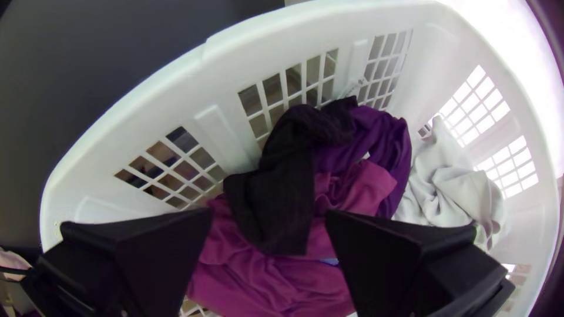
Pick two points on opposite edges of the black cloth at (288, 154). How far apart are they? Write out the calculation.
True size ~ 13.3 cm
Edge pixels: (253, 244), (308, 105)
Size in the image = sqrt((308 - 253)**2 + (244 - 105)**2) = 149 px
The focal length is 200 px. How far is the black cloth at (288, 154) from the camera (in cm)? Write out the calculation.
Depth = focal length * true size / size in the image = 200 * 13.3 / 149 = 17.9 cm
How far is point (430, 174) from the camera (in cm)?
22.6
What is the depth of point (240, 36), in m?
0.108
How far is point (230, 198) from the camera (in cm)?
18.0
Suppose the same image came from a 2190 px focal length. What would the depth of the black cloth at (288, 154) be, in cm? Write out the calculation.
Depth = focal length * true size / size in the image = 2190 * 13.3 / 149 = 195.5 cm
